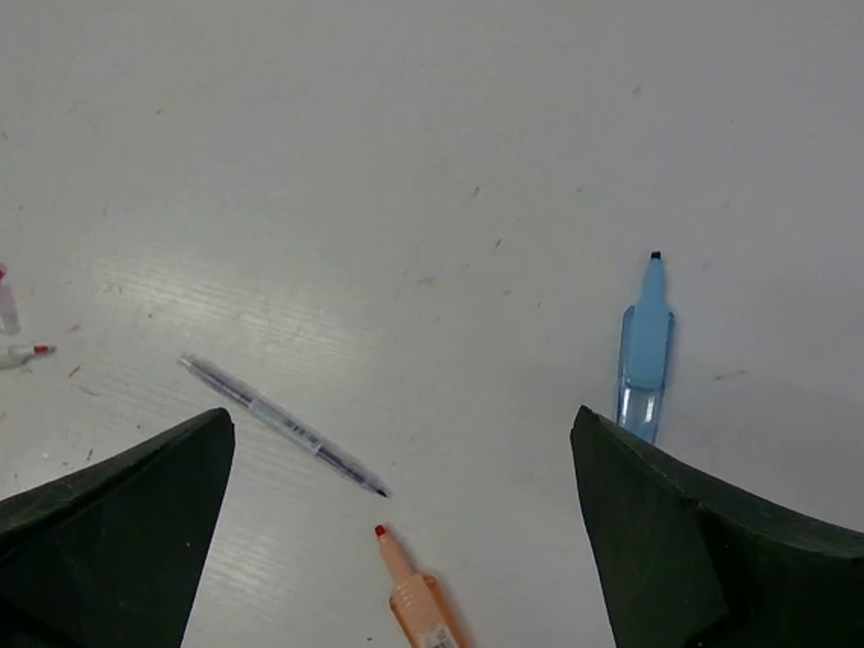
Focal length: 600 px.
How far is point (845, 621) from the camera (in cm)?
5.4
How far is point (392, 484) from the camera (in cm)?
33.4
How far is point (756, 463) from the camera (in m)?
0.321
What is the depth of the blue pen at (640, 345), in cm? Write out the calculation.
Real size ≈ 2.6 cm
Endpoints: (620, 343), (669, 349)
Size in pixels = √((669 - 620)² + (349 - 343)²) = 49 px
Depth = focal length × real size / size in pixels = 600 × 2.6 / 49 = 31.8 cm
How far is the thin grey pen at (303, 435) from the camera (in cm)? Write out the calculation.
Real size ≈ 14.7 cm
Endpoints: (184, 355), (388, 493)
Size in pixels = √((388 - 184)² + (493 - 355)²) = 246 px
Depth = focal length × real size / size in pixels = 600 × 14.7 / 246 = 35.9 cm
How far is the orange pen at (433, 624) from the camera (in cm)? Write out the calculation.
Real size ≈ 2.7 cm
Endpoints: (407, 639), (453, 613)
Size in pixels = √((453 - 407)² + (639 - 613)²) = 53 px
Depth = focal length × real size / size in pixels = 600 × 2.7 / 53 = 30.6 cm
